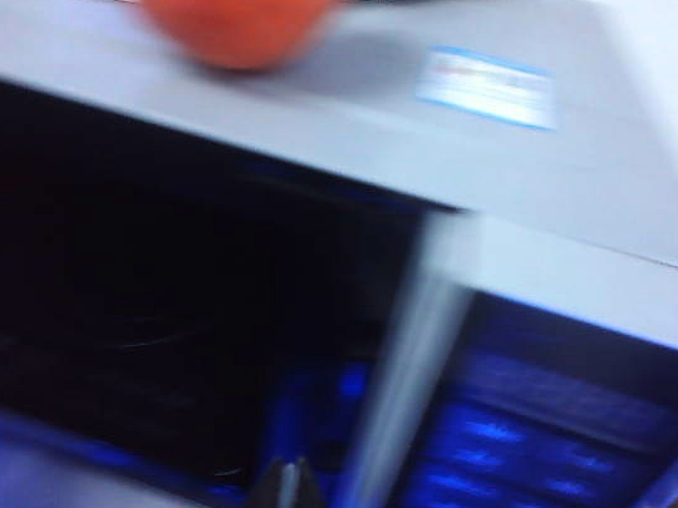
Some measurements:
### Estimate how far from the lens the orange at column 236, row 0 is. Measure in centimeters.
The z-distance from the camera to the orange at column 236, row 0 is 15.0cm.

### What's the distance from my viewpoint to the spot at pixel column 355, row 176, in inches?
Measured from the camera, the spot at pixel column 355, row 176 is 6.3in away.

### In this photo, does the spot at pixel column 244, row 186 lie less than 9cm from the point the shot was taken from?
No.

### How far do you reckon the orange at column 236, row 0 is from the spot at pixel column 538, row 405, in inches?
The direct distance between the orange at column 236, row 0 and the spot at pixel column 538, row 405 works out to 5.2in.

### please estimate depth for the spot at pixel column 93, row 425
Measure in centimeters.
The spot at pixel column 93, row 425 lies at roughly 31.4cm from the camera.

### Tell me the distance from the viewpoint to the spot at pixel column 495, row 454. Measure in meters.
The distance between the lens and the spot at pixel column 495, row 454 is 0.168m.

